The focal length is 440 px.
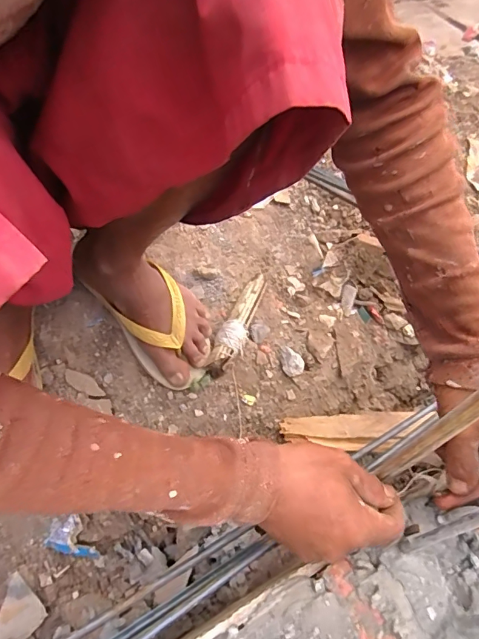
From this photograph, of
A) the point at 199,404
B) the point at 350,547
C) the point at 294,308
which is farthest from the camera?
the point at 294,308

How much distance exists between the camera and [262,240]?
67.2cm

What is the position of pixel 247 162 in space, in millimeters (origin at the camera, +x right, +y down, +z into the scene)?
(5, -108, 302)

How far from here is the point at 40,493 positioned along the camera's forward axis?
252 millimetres

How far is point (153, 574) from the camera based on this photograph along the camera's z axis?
524 mm

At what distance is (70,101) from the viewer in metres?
0.23

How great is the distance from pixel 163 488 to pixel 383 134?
298 millimetres

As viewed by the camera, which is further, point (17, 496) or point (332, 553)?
point (332, 553)

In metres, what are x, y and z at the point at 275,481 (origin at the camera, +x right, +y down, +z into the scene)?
(0.025, 0.110, 0.300)

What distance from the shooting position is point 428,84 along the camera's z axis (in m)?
0.31

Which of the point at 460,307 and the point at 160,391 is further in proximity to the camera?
the point at 160,391

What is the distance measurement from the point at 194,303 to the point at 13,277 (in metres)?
0.43

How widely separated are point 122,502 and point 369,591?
0.627 feet

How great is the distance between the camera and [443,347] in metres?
0.33

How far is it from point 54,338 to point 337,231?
448 millimetres

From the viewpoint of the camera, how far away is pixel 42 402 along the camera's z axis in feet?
0.90

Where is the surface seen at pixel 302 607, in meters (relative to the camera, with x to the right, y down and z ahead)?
(0.044, 0.203, 0.309)

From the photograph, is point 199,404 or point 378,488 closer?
point 378,488

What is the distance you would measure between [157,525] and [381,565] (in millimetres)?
322

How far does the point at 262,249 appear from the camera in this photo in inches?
26.22

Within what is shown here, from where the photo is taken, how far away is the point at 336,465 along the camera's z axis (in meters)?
0.32

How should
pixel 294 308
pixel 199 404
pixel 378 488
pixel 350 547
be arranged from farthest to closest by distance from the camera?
1. pixel 294 308
2. pixel 199 404
3. pixel 378 488
4. pixel 350 547

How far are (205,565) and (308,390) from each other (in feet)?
0.79
